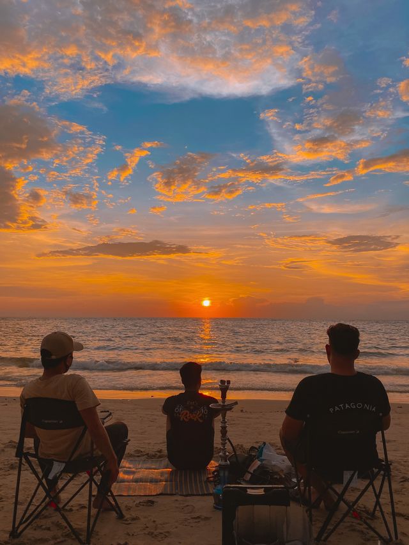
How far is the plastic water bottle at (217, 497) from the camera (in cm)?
409.8
